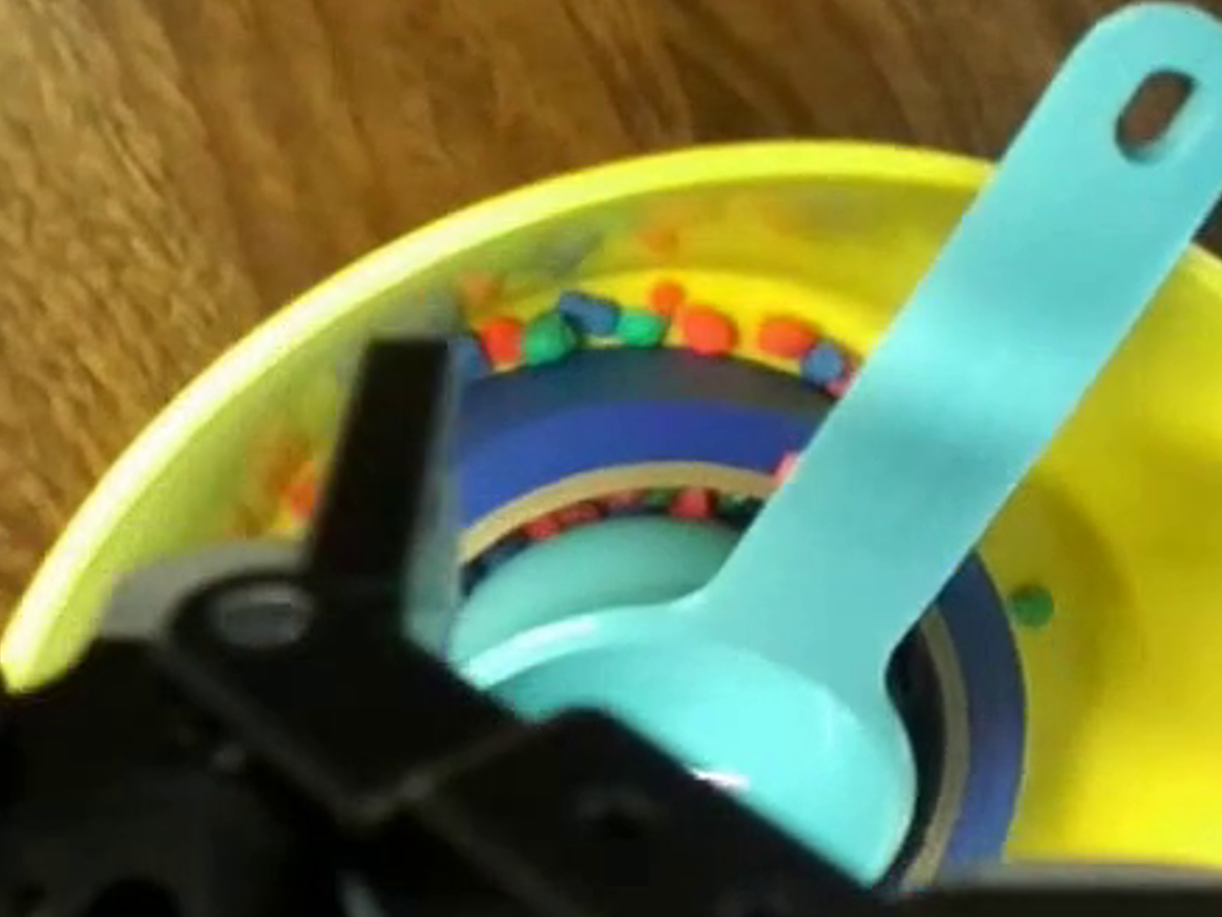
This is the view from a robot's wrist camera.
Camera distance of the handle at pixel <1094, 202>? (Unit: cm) 20.6
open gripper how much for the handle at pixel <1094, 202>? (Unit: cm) 2.1
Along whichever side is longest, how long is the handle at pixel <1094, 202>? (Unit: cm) 8.5
